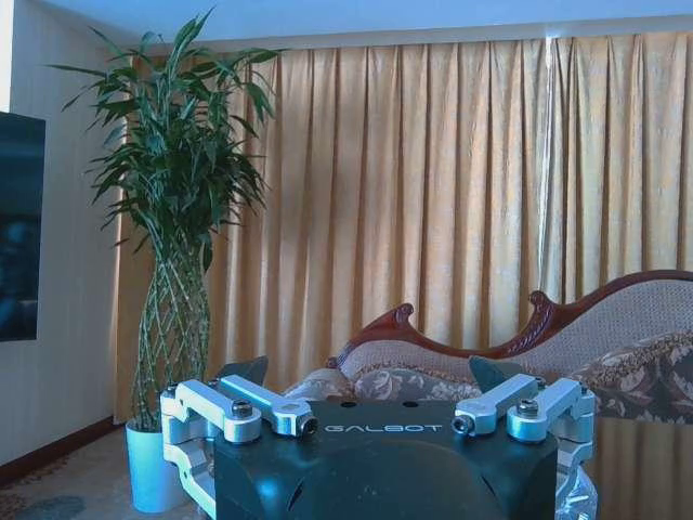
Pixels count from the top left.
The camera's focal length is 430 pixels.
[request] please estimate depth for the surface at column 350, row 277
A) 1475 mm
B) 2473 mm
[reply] B) 2473 mm
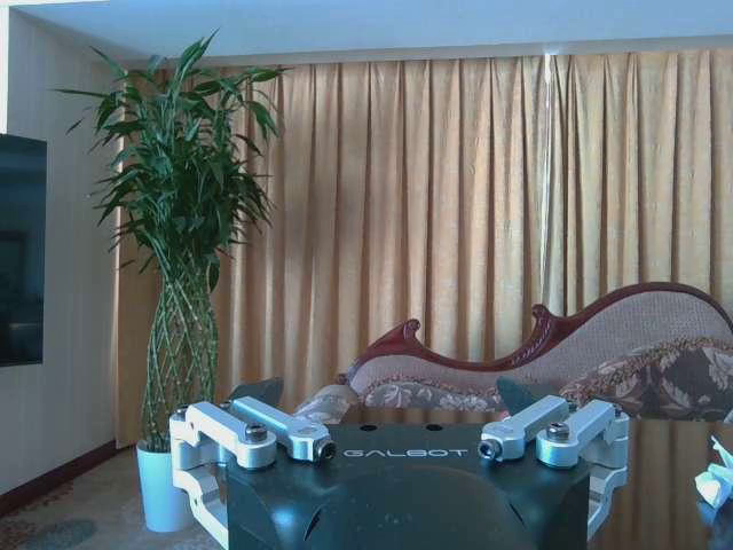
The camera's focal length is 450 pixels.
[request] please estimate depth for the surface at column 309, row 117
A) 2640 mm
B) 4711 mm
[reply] A) 2640 mm
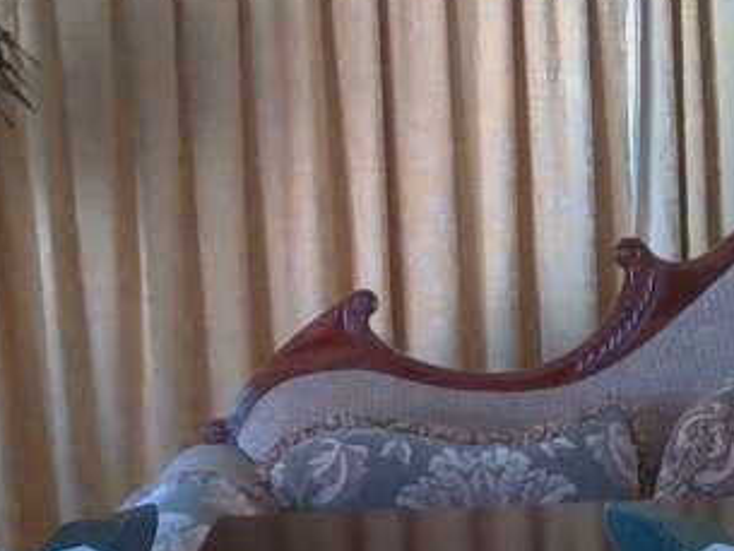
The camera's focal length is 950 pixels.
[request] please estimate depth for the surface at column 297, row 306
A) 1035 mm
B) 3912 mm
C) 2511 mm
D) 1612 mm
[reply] C) 2511 mm
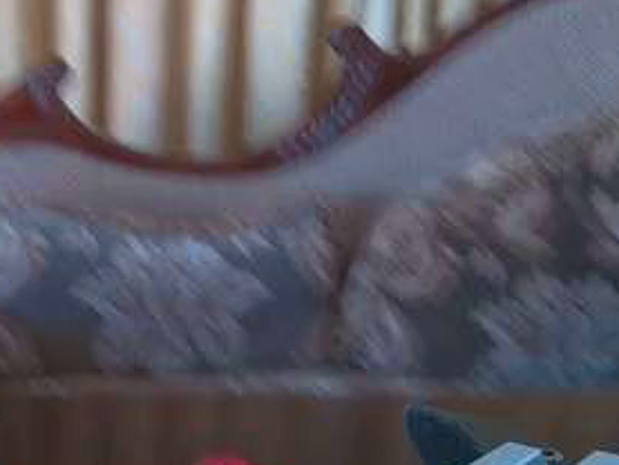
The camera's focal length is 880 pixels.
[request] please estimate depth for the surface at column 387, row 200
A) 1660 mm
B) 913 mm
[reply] A) 1660 mm
